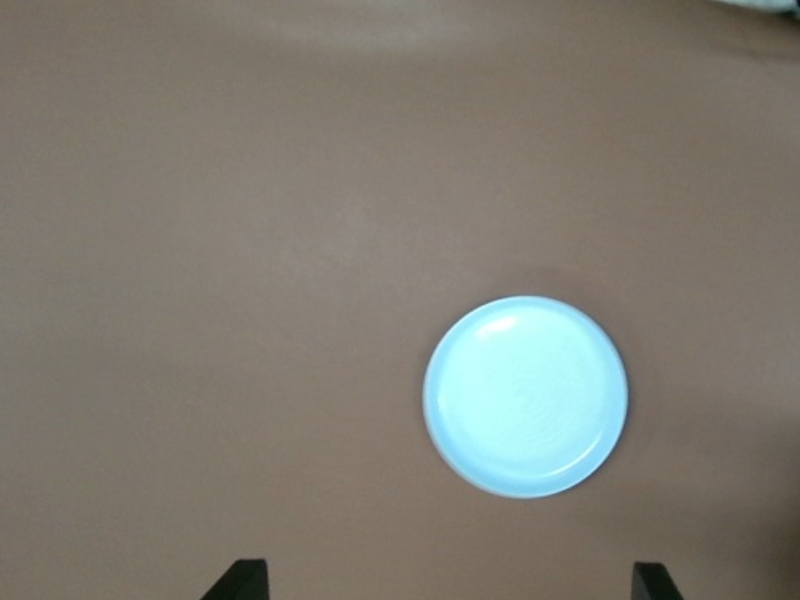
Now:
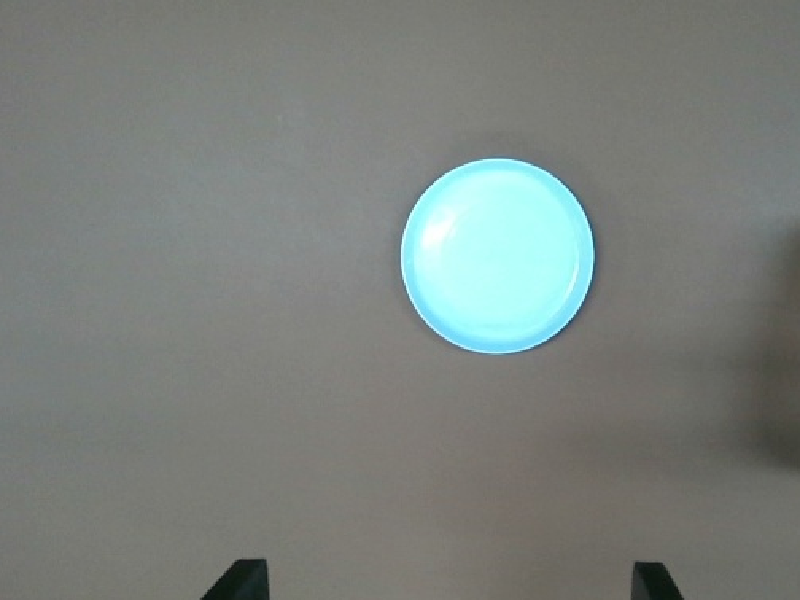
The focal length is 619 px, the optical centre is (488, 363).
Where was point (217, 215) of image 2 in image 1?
[259, 295]
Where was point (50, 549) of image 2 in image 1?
[21, 585]
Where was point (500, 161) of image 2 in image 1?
[547, 301]
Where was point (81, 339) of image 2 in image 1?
[104, 386]
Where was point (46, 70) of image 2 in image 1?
[136, 131]
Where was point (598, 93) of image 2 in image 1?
[660, 251]
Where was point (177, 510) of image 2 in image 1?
[153, 575]
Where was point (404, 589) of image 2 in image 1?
out of view
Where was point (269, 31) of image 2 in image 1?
[348, 131]
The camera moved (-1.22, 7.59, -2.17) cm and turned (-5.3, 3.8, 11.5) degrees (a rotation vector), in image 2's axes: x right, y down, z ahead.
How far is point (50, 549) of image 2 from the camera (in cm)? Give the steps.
Same point in image 1: (21, 585)
Lens distortion: small
Corrected for the turn = (21, 585) rotated by (5.3, -3.8, -11.5) degrees = (22, 625)
Shift in y = 625 - 549 = 76 px
Pixels from centre = 625 - 363 = 262 px
Depth = (focal length · move down - pixels from centre · move ahead) / shift = (619 · 7.59 - 262 · (-2.17)) / 76 = (4698.21 - (-568.54)) / 76 = 5266.75 / 76 = 69.3 cm
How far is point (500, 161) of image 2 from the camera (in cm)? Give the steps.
Same point in image 1: (547, 301)
Lens distortion: small
Corrected for the turn = (547, 301) rotated by (5.3, -3.8, -11.5) degrees = (487, 237)
Shift in y = 237 - 161 = 76 px
Pixels from centre = 237 - 363 = -126 px
Depth = (focal length · move down - pixels from centre · move ahead) / shift = (619 · 7.59 - (-126) · (-2.17)) / 76 = (4698.21 - 273.42) / 76 = 4424.79 / 76 = 58.2 cm
